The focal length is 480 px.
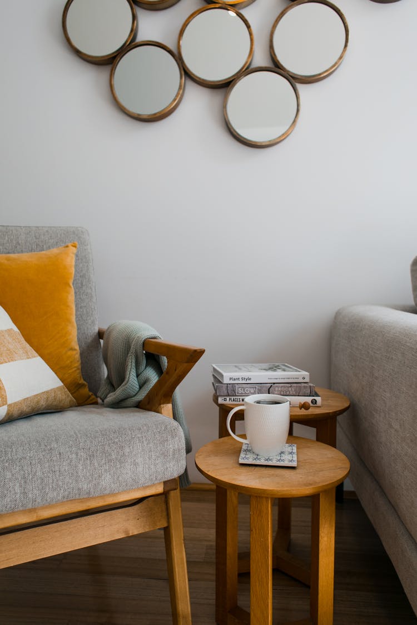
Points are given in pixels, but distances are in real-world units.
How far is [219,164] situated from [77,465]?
1.08 meters

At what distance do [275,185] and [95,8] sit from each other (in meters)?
0.79

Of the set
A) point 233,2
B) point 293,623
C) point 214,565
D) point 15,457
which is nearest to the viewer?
point 15,457

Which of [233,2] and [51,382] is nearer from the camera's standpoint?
[51,382]

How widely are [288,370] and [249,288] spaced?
0.45m

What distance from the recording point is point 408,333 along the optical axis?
0.86m

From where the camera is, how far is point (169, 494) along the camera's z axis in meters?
0.90

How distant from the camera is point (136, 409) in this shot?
1.02m

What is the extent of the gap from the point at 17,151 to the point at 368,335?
1261 millimetres

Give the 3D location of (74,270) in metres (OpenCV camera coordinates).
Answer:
(-0.37, -0.12, 1.33)

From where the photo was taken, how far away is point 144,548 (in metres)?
1.23

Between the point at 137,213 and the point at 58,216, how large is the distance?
0.27 metres

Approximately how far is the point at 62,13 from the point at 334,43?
866mm

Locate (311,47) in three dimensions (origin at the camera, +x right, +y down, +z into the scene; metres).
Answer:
(0.32, -0.81, 1.48)

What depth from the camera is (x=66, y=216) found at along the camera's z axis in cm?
160

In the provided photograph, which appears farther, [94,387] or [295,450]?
[94,387]

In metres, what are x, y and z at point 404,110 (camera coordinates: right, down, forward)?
(0.61, -0.63, 1.49)

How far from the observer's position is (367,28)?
1.48 m

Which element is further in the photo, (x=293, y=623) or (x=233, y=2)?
(x=233, y=2)

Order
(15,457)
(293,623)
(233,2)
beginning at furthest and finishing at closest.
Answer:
(233,2) → (293,623) → (15,457)

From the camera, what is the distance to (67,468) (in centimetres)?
77

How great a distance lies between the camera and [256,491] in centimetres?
72

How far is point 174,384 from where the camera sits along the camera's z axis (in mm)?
940
